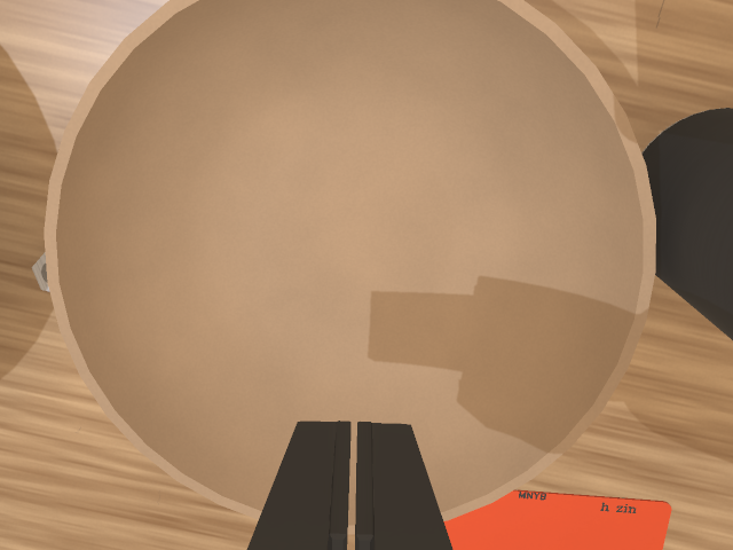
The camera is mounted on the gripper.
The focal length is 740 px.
Which is farther from the spot the photo was taken from, the bowl at (x=351, y=238) or point (x=660, y=191)? Use a full sentence. Answer: When the bowl at (x=351, y=238) and point (x=660, y=191) are compared by camera distance, the farther is the bowl at (x=351, y=238).
Which is farther from the spot the photo was taken from, point (x=300, y=409) or point (x=483, y=6)? Use a full sentence. Answer: When point (x=300, y=409) and point (x=483, y=6) are compared by camera distance, the farther is point (x=300, y=409).
Which is farther from the spot the photo was taken from, point (x=573, y=221) or point (x=49, y=348)? Use a full sentence. Answer: When point (x=573, y=221) and point (x=49, y=348) are compared by camera distance, the farther is point (x=49, y=348).
I'm wondering how far point (x=451, y=456) is from the bowl at (x=351, y=238). Use a full sentence. Answer: The 3D distance between the bowl at (x=351, y=238) and point (x=451, y=456) comes to 0.070 metres.
distance from point (x=483, y=6) to point (x=49, y=348)? Use a full sentence. Answer: The direct distance between point (x=483, y=6) and point (x=49, y=348) works out to 0.171 metres.
Please estimate how far point (x=391, y=268) lies from point (x=300, y=409). Use a full sentence. Answer: Between point (x=391, y=268) and point (x=300, y=409), the distance is 0.051 metres.
